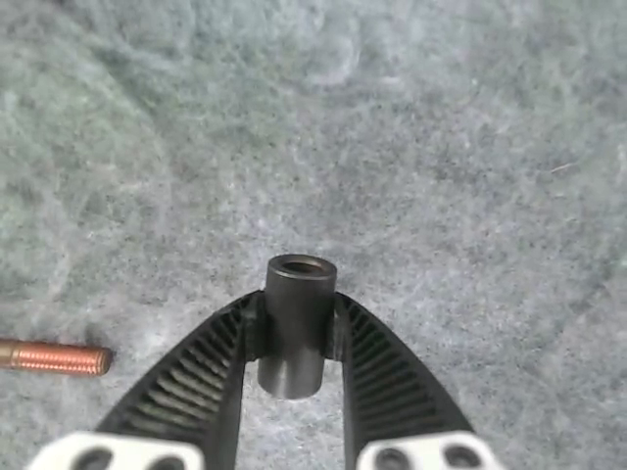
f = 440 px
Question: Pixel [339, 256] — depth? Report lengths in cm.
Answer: About 15 centimetres.

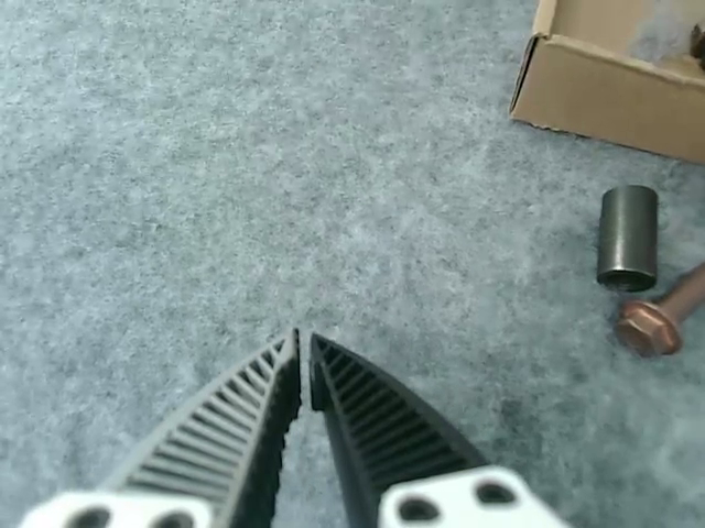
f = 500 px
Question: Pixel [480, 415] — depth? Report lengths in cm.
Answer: About 16 centimetres.

